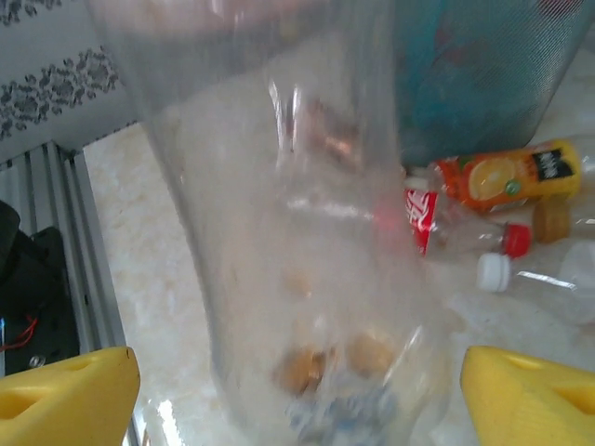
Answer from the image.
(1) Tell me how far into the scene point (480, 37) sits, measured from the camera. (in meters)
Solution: 0.266 m
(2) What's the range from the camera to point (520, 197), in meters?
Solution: 0.344 m
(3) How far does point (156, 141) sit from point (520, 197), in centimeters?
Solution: 46.8 cm
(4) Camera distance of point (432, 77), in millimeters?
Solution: 306 mm
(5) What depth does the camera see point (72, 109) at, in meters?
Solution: 0.597 m
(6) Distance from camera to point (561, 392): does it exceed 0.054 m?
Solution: yep
